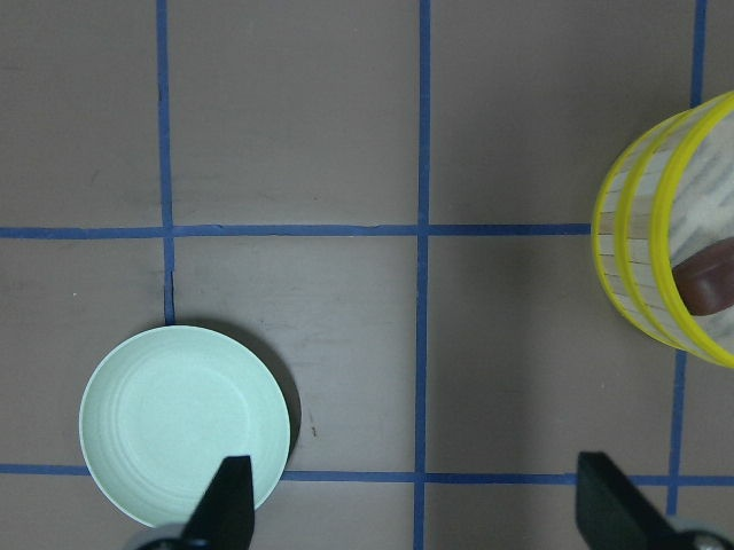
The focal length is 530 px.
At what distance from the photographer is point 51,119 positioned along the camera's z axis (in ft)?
1.657

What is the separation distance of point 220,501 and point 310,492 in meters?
0.435

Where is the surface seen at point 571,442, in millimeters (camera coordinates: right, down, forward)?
(191, 161, 506)

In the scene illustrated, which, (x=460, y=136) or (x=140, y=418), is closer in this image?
(x=460, y=136)

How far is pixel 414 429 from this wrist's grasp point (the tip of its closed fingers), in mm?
365

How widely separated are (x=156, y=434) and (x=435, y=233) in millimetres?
336

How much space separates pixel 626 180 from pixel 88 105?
19.22 inches

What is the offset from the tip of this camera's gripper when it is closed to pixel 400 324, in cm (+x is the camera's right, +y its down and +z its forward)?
(1.6, -1.0, 34.5)

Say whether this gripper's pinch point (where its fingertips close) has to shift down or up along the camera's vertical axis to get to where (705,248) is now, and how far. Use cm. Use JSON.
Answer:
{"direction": "up", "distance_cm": 7.8}

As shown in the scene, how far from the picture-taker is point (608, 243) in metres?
0.452

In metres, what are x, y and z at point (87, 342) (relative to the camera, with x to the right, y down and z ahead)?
(-0.280, 0.067, 0.521)

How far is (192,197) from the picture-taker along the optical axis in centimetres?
50.5

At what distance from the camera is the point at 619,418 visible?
0.502 m

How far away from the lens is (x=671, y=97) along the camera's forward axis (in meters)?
0.476

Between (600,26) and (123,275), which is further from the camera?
(123,275)

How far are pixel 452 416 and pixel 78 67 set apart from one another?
48.7cm

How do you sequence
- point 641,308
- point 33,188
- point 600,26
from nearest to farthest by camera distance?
point 641,308 → point 600,26 → point 33,188

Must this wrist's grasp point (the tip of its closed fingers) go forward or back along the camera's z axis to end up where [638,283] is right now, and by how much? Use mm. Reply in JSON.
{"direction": "forward", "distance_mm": 249}

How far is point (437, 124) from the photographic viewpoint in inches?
19.24

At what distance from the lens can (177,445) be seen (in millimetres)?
521

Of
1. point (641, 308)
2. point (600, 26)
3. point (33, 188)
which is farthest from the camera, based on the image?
point (33, 188)

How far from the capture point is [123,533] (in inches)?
21.08

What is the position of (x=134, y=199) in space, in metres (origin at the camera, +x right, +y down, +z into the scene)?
(-0.227, -0.071, 0.508)

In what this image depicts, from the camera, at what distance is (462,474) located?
514mm

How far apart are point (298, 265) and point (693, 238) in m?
0.331

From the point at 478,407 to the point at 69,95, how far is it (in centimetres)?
49.1

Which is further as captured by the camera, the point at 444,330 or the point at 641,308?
the point at 444,330
